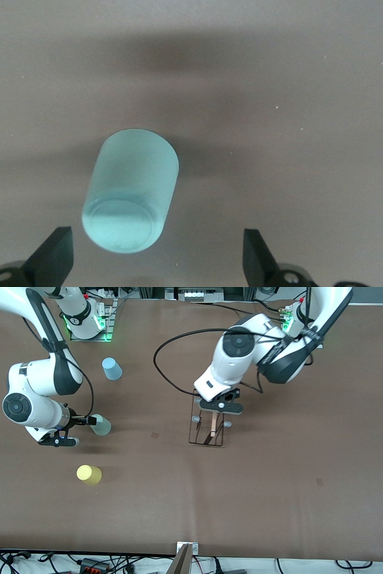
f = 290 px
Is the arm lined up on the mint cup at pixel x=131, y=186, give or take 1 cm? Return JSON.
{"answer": false}
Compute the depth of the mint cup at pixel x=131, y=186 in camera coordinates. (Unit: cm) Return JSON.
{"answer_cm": 19.6}
